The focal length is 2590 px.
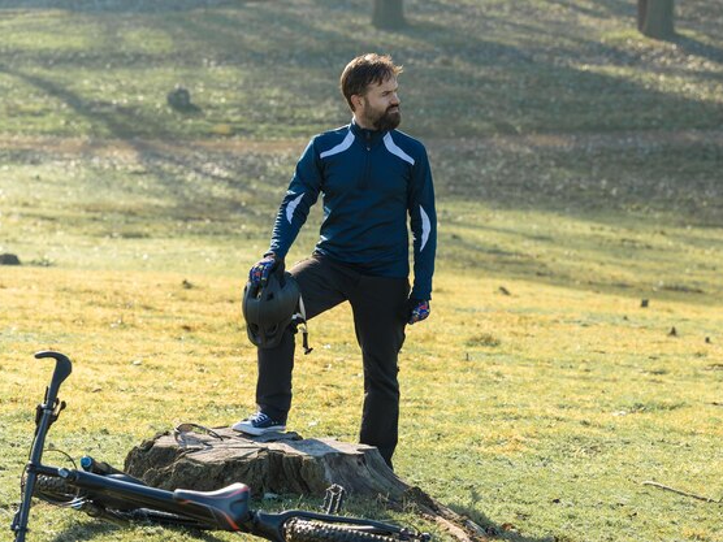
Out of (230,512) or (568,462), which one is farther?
(568,462)

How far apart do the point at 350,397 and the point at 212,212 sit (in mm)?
33811

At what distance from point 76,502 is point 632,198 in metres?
50.7

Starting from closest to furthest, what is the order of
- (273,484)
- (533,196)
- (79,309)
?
(273,484) < (79,309) < (533,196)

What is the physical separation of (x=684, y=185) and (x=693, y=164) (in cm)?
341

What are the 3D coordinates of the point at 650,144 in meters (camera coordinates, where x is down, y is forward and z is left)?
(-3.45, 70.66, -7.91)

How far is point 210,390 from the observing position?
21.0 m

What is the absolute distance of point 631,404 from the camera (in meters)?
22.1

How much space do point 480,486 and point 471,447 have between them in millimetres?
2258

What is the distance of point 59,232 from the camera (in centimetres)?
4890

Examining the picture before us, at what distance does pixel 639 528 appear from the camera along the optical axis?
14.4 m

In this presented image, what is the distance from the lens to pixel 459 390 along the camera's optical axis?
73.7 feet

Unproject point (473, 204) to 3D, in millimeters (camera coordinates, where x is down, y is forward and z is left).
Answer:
(-1509, 58846, -2560)

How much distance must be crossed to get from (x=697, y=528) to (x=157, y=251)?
31434 millimetres

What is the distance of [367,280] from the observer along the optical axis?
14.8 metres

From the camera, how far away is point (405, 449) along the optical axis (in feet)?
57.0

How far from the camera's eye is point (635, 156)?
6858cm

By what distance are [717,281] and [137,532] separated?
33739mm

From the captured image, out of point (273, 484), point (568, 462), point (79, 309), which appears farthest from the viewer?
point (79, 309)

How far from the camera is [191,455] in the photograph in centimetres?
1330

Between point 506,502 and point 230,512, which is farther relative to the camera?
point 506,502

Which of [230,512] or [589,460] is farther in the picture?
[589,460]

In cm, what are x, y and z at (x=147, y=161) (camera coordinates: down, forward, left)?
(-275, 6503, 538)
